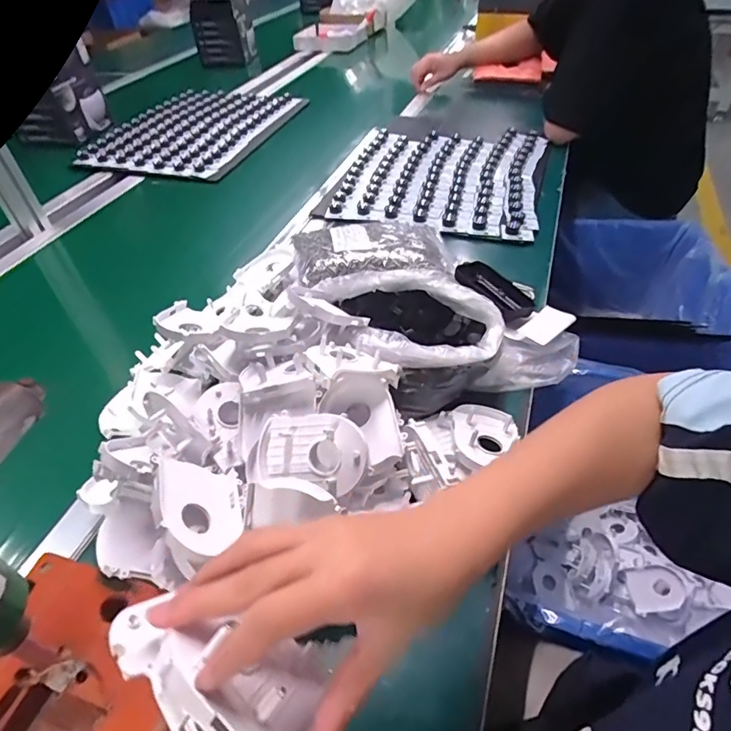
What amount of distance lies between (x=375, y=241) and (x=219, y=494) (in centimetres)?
41.2

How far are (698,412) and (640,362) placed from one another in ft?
1.914

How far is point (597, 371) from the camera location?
29.13 inches

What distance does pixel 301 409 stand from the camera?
1.356 feet

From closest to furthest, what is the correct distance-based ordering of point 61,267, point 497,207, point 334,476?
point 334,476 < point 497,207 < point 61,267

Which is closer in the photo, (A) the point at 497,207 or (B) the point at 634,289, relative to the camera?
(A) the point at 497,207

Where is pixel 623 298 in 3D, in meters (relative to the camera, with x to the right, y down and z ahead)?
(0.617, -0.161, 1.146)

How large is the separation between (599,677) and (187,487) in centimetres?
42.5

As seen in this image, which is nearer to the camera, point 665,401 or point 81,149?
point 665,401

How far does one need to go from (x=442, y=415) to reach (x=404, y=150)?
2.135 ft

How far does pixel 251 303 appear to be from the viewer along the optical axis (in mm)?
604

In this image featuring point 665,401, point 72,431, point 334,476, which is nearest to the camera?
point 665,401

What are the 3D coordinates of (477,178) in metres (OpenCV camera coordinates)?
(0.199, -0.332, 0.852)

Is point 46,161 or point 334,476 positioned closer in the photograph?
point 334,476

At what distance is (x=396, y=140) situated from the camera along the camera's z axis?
95.6 centimetres

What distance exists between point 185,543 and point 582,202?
3.832ft

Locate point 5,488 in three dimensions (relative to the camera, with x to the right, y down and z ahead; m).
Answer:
(-0.666, 0.228, 0.888)

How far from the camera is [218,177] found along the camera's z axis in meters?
0.930

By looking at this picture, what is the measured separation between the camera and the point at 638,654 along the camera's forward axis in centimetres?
48.0

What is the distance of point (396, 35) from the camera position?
5.757 feet

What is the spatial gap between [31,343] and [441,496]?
0.895 m

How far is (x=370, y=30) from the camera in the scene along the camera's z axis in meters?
1.582

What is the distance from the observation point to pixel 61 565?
33.7 cm
